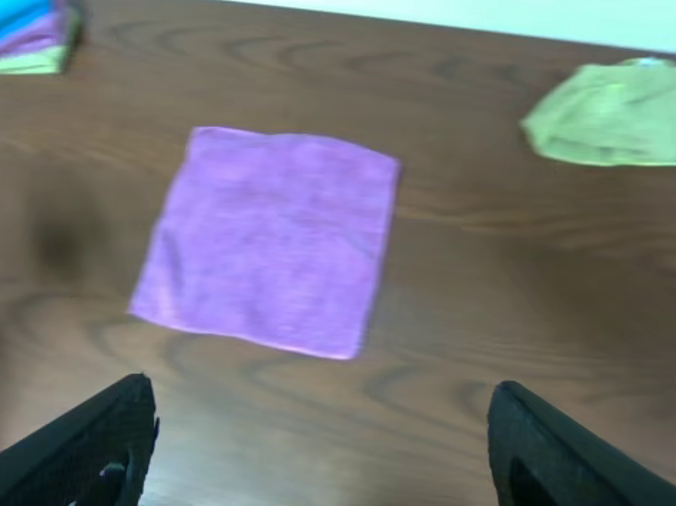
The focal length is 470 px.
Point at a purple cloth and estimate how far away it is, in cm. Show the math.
Location: (261, 270)
Endpoints: (163, 215), (380, 259)
Size in the image = √((380 − 163)² + (259 − 215)²) = 221 px
Physical size ≈ 28.5 cm
Distance = focal length × physical size ÷ size in the image = 470 × 28.5 ÷ 221 = 60.6 cm
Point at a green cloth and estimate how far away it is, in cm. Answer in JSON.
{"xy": [616, 118], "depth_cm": 59.7}
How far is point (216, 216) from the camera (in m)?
0.602
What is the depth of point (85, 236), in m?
0.605
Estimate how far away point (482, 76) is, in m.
0.674
